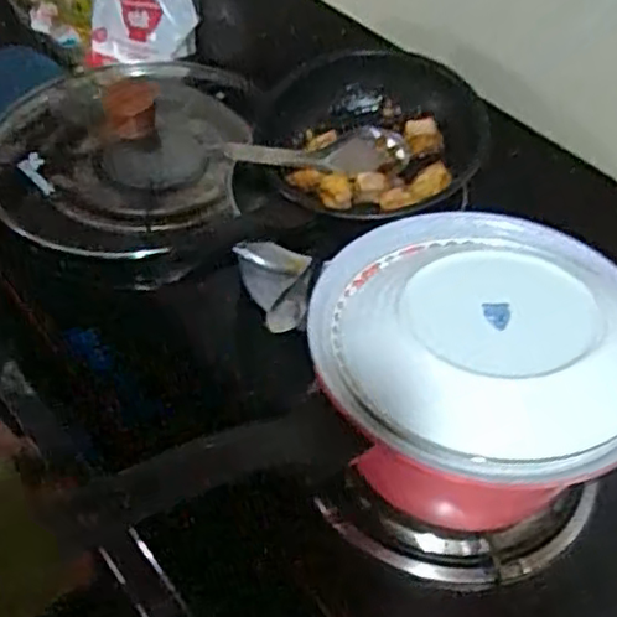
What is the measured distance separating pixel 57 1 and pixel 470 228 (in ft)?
2.78

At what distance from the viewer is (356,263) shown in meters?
0.52

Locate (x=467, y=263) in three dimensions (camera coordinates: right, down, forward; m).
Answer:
(0.096, -0.027, 0.495)

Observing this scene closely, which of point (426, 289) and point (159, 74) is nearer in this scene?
point (426, 289)

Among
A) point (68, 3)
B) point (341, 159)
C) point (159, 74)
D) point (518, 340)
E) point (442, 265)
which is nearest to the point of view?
point (518, 340)

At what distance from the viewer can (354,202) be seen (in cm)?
60.4

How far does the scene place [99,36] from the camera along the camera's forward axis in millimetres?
1037

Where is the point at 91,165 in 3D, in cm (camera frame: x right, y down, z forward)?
(-21.0, -13.8, 78.7)

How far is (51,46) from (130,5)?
0.19 m

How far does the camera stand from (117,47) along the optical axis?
3.382 ft

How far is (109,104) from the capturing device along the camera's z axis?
0.81 metres

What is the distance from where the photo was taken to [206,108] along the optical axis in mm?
812

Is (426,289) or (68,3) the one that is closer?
(426,289)

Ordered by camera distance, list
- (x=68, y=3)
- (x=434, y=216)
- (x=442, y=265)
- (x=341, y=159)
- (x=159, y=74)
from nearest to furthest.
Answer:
(x=442, y=265) → (x=434, y=216) → (x=341, y=159) → (x=159, y=74) → (x=68, y=3)

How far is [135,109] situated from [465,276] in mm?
444

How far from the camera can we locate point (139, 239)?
0.72m

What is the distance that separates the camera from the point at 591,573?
0.58m

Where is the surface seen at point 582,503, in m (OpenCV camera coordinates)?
(0.182, 0.129, 0.540)

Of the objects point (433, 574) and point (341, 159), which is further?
point (341, 159)

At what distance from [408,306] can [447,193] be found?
13.2cm

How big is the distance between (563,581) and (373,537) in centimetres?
15.7

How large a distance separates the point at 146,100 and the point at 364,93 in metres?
0.24

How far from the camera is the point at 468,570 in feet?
1.67
